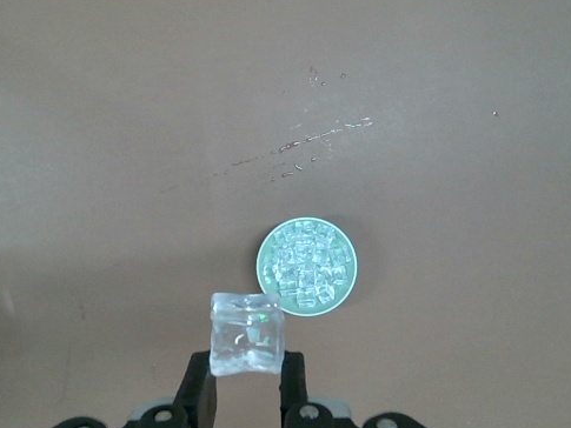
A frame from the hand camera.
The distance between the camera and the spot at (446, 387) comes out to 0.675 m.
From the spot at (366, 335) to the spot at (425, 86) it is 0.366 m.
Seen from the camera, the spot at (125, 61) lies at a depth of 0.636 m.
